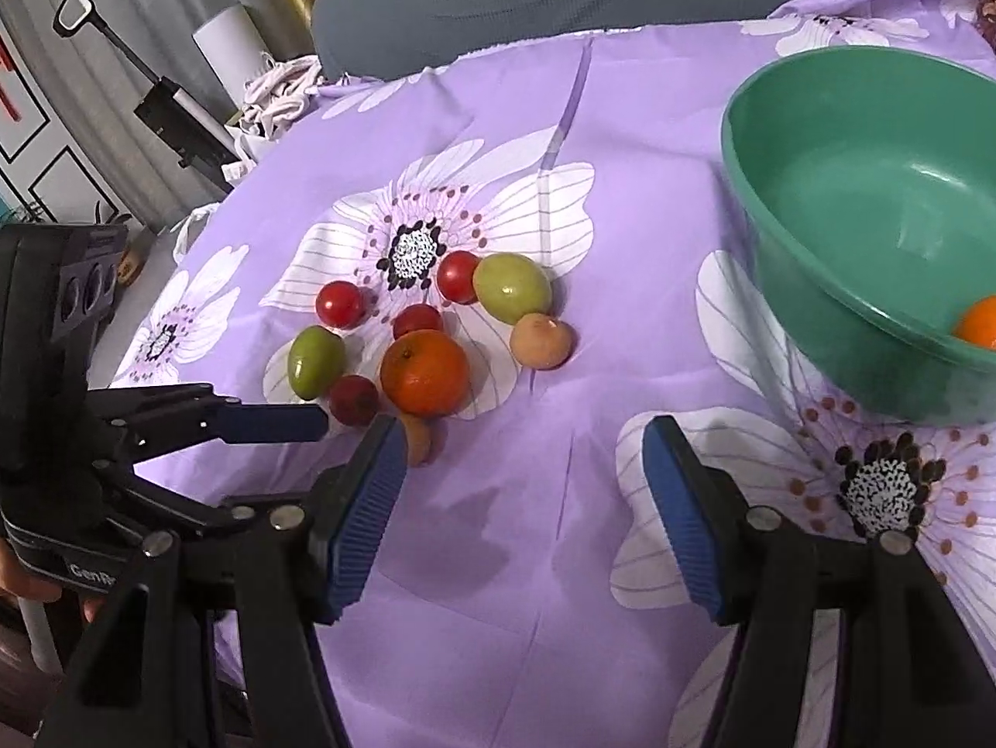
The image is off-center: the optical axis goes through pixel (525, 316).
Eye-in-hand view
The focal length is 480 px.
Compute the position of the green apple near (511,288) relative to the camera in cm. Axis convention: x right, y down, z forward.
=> (-0.9, -0.8, 23.1)
